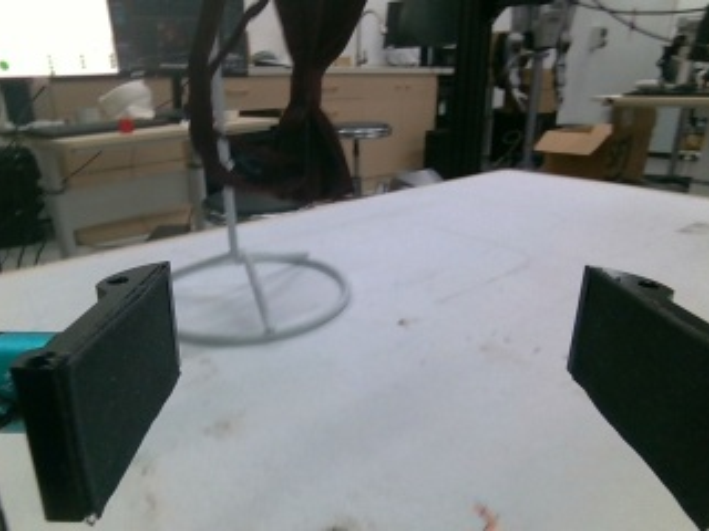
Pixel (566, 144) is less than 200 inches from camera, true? yes
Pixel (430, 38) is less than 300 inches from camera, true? yes
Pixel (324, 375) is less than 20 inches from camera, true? yes
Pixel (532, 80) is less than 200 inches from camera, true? yes
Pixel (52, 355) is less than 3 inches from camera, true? yes
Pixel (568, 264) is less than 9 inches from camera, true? no
